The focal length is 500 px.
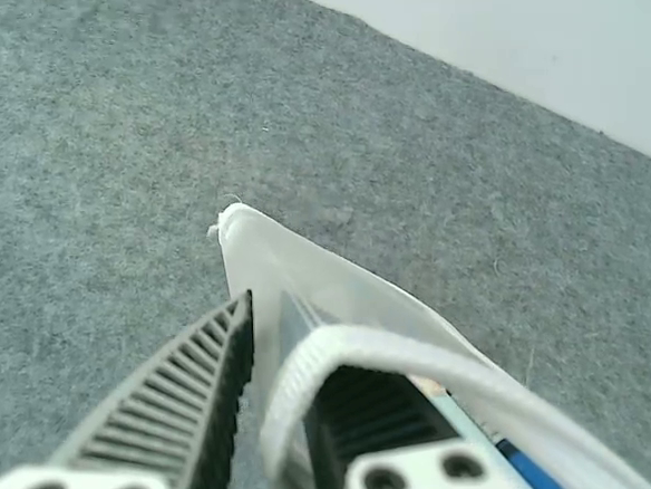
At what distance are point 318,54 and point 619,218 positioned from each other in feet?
0.78

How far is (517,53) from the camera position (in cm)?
40.0

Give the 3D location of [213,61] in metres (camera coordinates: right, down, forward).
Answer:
(-0.076, -0.124, 0.344)

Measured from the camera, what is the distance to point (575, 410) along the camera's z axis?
274 millimetres

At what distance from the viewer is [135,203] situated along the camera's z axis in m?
0.28

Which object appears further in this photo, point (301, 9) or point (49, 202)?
point (301, 9)

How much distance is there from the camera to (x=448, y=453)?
0.08 m

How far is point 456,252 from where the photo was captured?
1.017ft

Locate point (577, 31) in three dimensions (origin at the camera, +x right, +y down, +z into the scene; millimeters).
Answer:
(184, -155, 375)

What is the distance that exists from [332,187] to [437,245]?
0.243ft

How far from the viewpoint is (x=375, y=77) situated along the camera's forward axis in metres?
0.37

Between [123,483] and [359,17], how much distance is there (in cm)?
39.7

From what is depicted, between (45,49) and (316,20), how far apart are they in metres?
0.19

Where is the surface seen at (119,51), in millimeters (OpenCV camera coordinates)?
(-135, -126, 331)

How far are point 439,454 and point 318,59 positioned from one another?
333mm

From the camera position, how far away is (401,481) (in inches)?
2.84

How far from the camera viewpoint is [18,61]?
0.31m

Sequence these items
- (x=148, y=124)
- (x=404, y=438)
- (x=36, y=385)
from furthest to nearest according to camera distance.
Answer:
1. (x=148, y=124)
2. (x=36, y=385)
3. (x=404, y=438)

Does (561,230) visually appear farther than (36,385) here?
Yes

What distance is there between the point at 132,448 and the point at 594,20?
1.339ft

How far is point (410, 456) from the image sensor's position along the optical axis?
7.6 centimetres

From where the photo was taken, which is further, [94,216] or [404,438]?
[94,216]

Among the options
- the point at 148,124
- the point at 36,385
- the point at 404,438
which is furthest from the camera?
the point at 148,124
